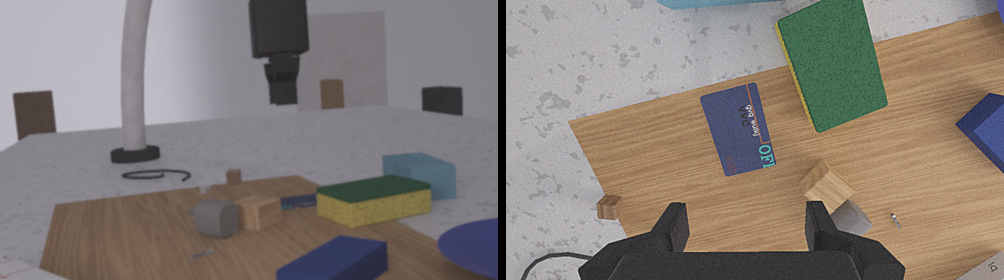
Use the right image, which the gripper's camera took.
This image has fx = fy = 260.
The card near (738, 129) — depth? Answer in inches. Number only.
9.7

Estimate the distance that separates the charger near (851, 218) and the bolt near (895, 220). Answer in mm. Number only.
72

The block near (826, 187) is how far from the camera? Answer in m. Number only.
0.243

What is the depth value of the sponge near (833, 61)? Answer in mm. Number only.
200

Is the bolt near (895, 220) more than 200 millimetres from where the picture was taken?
Yes.

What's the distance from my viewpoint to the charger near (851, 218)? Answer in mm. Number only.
250

